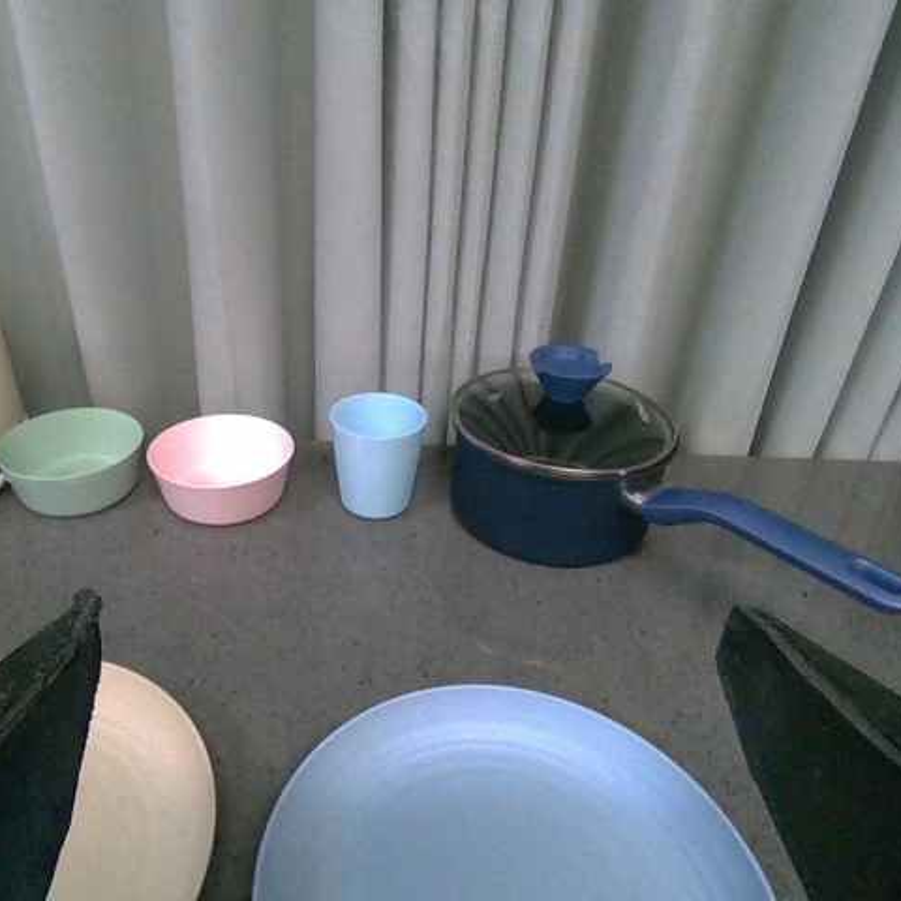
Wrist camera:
<question>Is the fingertip distance to the blue plate at column 511, row 809 shorter than 8 inches?</question>
<answer>no</answer>
